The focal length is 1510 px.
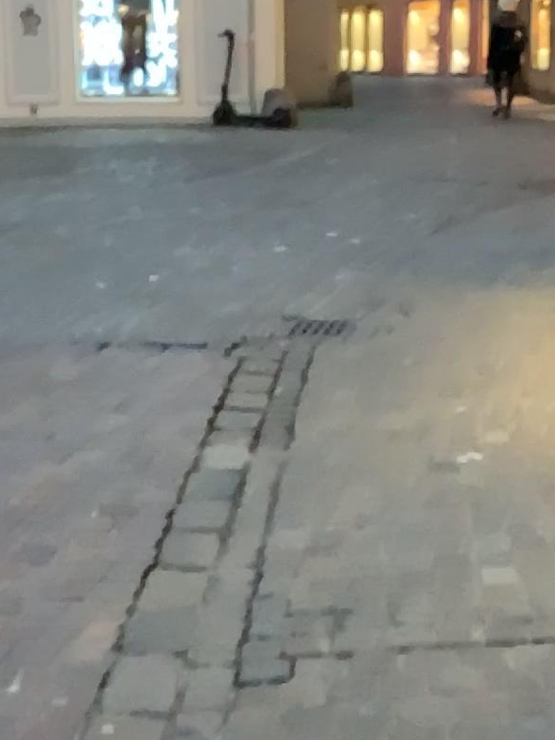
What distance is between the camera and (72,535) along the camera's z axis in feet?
12.1

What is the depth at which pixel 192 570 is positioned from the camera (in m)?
3.47

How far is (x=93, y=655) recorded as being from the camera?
3.04 meters

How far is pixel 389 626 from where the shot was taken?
312 centimetres

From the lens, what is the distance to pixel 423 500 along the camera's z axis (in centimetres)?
387

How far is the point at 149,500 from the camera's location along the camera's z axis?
12.9 ft
